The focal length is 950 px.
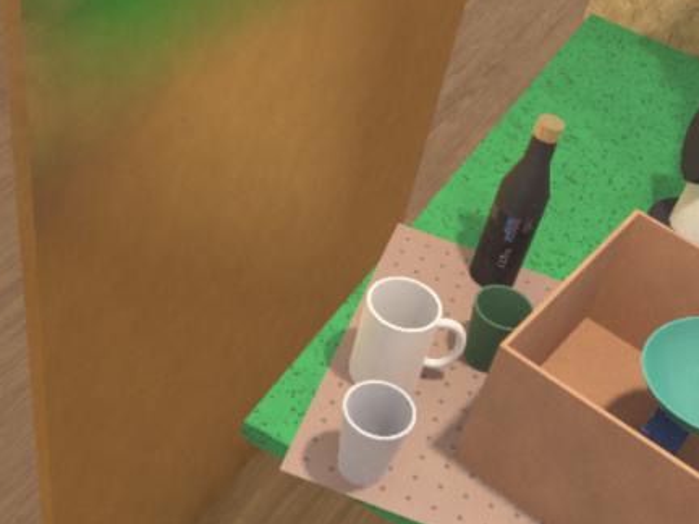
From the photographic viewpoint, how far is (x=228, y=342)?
157.3 centimetres

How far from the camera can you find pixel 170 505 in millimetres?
1689

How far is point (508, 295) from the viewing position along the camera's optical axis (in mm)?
1049

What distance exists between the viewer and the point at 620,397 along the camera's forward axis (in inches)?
41.90

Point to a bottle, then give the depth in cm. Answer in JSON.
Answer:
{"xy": [516, 209], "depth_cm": 107.8}

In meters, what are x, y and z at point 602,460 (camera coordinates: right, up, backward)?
(0.226, -0.177, -0.837)

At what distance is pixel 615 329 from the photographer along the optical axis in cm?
113.4

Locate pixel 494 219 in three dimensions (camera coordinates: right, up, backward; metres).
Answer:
(0.169, 0.050, -1.107)

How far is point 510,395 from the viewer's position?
0.87 m

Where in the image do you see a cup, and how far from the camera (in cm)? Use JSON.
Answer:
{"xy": [374, 418], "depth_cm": 92.7}

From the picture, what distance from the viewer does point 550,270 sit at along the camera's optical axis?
1212 mm

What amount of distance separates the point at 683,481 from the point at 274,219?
0.86 meters

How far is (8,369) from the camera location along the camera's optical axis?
2100 millimetres
